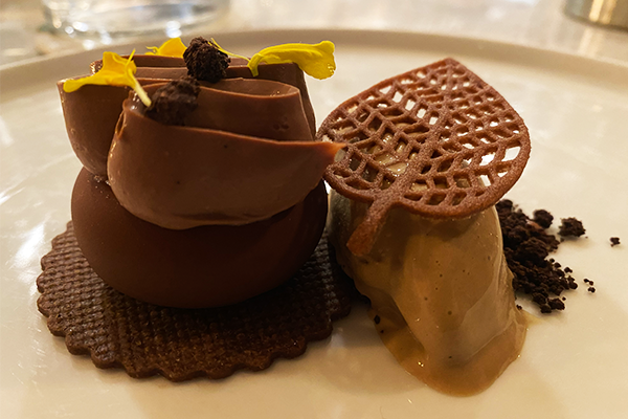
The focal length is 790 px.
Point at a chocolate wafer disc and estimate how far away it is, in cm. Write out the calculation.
Pixel: (187, 329)
Opposite edges: (40, 310), (348, 313)
Size in pixels = √((348 - 40)² + (313 - 310)²) = 308 px
Physical size ≈ 8.0 cm
Distance from the camera = focal length · physical size / size in pixels = 790 · 8.0 / 308 = 20.5 cm
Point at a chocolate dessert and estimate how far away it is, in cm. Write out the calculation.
Pixel: (195, 214)
Opposite edges: (173, 377), (217, 47)
Size in pixels = √((217 - 173)² + (377 - 47)²) = 333 px
Physical size ≈ 8.0 cm
Distance from the camera = focal length · physical size / size in pixels = 790 · 8.0 / 333 = 19.0 cm
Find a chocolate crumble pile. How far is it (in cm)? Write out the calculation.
Pixel: (533, 257)
Opposite edges: (507, 199), (557, 309)
Size in pixels = √((557 - 507)² + (309 - 199)²) = 121 px
Physical size ≈ 3.4 cm
Distance from the camera = focal length · physical size / size in pixels = 790 · 3.4 / 121 = 22.2 cm
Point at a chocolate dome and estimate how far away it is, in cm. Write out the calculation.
Pixel: (192, 250)
Opposite edges: (79, 244), (309, 255)
Size in pixels = √((309 - 79)² + (255 - 244)²) = 230 px
Physical size ≈ 5.6 cm
Distance from the camera = focal length · physical size / size in pixels = 790 · 5.6 / 230 = 19.2 cm
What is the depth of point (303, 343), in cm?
19.8
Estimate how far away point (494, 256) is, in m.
0.197
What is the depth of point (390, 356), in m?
0.198
